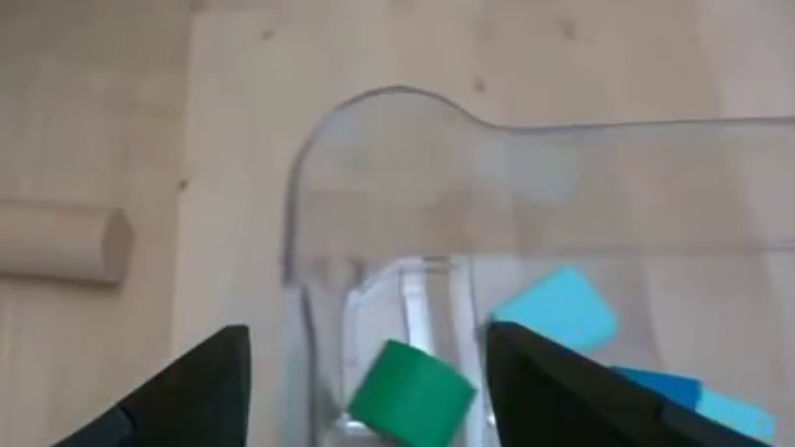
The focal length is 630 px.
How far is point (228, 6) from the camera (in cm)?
30.4
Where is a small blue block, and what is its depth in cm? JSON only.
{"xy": [561, 309], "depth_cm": 22.2}
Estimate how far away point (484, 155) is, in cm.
26.9
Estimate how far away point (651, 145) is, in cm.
26.5
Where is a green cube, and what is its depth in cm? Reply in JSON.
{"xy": [410, 403], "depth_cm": 21.2}
